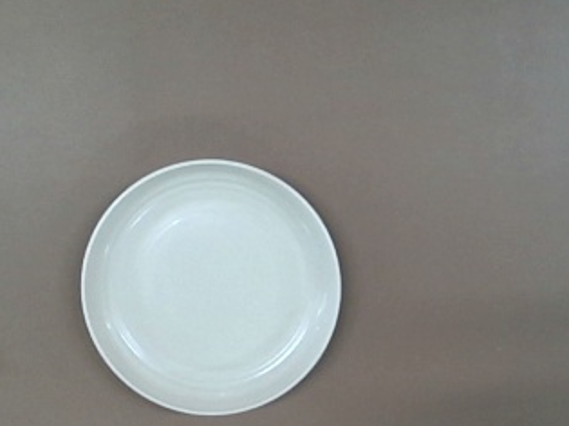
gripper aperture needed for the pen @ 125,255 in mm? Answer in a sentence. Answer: I'd need a view that shows the pen, and this one doesn't.
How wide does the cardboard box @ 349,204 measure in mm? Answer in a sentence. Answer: No cardboard box in view, so I can't say.
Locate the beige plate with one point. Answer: 212,284
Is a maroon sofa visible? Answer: No
